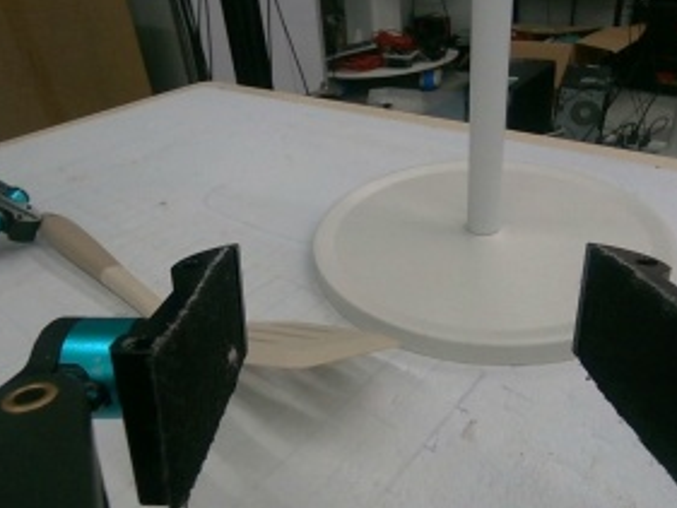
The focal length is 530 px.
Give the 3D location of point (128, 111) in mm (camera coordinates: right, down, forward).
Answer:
(-264, -179, 669)

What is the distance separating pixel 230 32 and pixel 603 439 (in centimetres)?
157.2

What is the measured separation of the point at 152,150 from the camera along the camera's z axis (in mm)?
535

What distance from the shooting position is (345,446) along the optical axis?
20.5cm

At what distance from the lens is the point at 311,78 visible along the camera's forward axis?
2.498 m

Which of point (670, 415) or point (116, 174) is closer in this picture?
point (670, 415)

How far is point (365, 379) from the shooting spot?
23.5 centimetres

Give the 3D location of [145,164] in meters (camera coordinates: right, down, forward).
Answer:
(-0.181, -0.084, 0.500)

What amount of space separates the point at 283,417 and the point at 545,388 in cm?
11.2

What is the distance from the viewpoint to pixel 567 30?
8.969ft

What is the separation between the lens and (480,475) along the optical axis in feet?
0.616

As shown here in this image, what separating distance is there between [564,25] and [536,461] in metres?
3.400

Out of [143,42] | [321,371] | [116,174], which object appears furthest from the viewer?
[143,42]

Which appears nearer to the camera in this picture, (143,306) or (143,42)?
(143,306)

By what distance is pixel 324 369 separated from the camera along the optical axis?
9.55 inches

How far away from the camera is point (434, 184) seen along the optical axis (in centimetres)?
37.0

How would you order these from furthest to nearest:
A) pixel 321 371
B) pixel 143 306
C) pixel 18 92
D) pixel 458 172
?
pixel 18 92, pixel 458 172, pixel 143 306, pixel 321 371

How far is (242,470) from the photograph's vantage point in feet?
0.661

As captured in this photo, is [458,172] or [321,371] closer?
[321,371]

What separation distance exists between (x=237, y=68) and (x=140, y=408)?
5.393 feet

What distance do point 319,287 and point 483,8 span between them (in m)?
0.165

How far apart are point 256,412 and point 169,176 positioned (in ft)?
0.982

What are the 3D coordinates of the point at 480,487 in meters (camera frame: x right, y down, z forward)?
(0.051, 0.083, 0.184)
